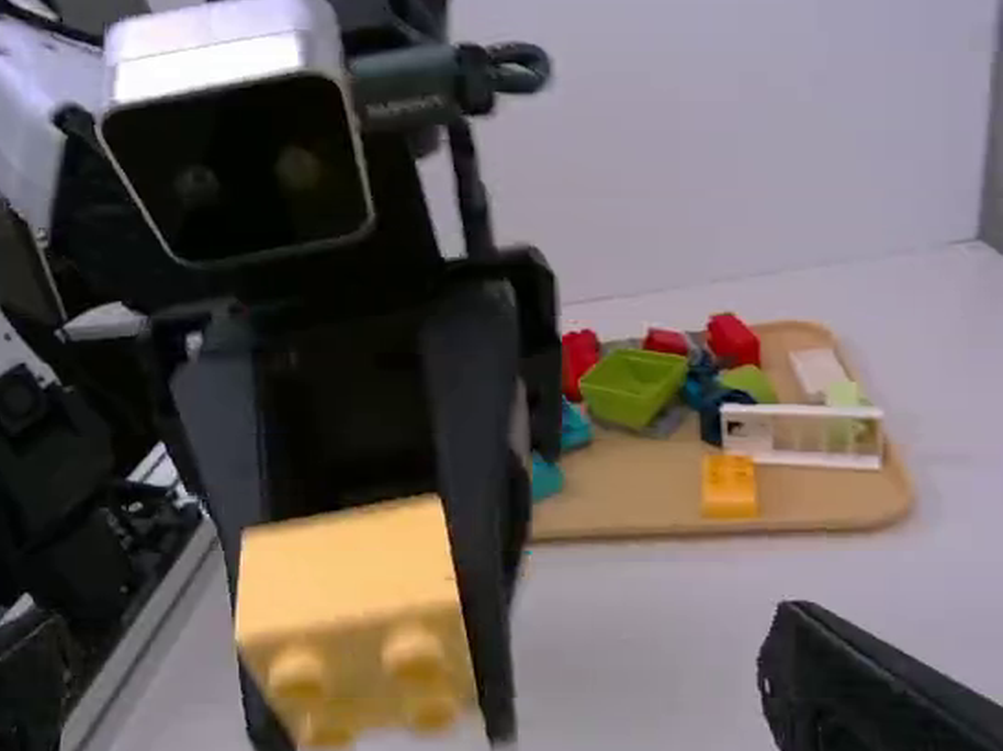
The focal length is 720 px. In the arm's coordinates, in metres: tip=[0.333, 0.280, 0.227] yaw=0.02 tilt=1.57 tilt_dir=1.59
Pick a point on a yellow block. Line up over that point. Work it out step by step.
Yellow block: at (355, 623)
Going straight down, the gripper lands at: (423, 649)
Gap right in the image ≈ -0.009 m
Gap up in the image ≈ 0.003 m
Image right, in the arm's axes = (cos(yaw), sin(yaw)) = (cos(0.02), sin(0.02)) = (1.000, 0.020)
Image up, in the arm's axes = (-sin(yaw), cos(yaw)) = (-0.020, 1.000)
Move = gap right · image right + gap up · image up = -0.009 · (1.000, 0.020) + 0.003 · (-0.020, 1.000) = (-0.009, 0.003) m
Target = tip + move = (0.333, 0.280) + (-0.009, 0.003) = (0.324, 0.283) m
Distance to move = √((-0.009)² + 0.003²) = 0.009 m
Lined up before the move (within 0.02 m)? 0.009 < 0.02, so yes
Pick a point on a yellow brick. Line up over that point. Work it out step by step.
Yellow brick: at (728, 487)
Going straight down, the gripper lands at: (423, 649)
Gap right in the image ≈ 0.144 m
Gap up in the image ≈ 0.317 m
Image right, in the arm's axes = (cos(yaw), sin(yaw)) = (cos(0.02), sin(0.02)) = (1.000, 0.020)
Image up, in the arm's axes = (-sin(yaw), cos(yaw)) = (-0.020, 1.000)
Move = gap right · image right + gap up · image up = 0.144 · (1.000, 0.020) + 0.317 · (-0.020, 1.000) = (0.138, 0.320) m
Target = tip + move = (0.333, 0.280) + (0.138, 0.320) = (0.471, 0.600) m
Distance to move = √(0.138² + 0.320²) = 0.348 m
Lined up before the move (within 0.02 m)? 0.348 ≥ 0.02, so no
